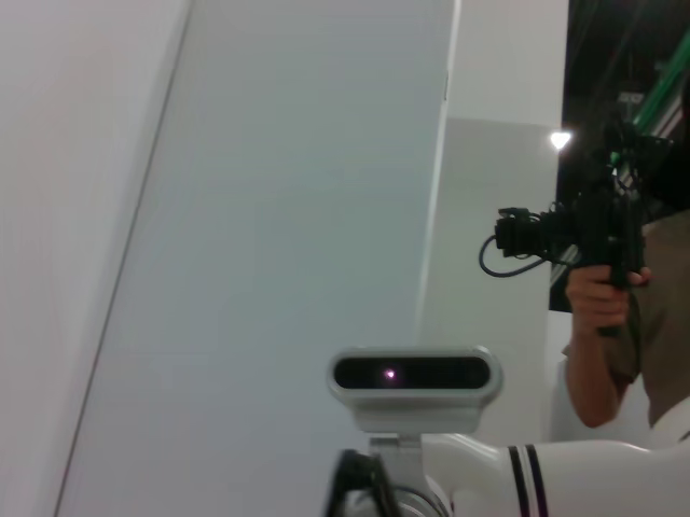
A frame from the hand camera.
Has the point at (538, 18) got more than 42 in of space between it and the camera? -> Yes.
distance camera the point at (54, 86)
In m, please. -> 0.702 m.
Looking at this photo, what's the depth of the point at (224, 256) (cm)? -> 85.5 cm.
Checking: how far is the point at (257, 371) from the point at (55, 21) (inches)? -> 17.7 in.
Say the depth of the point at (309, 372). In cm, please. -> 80.4 cm.
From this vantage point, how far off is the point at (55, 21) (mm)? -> 695 mm.
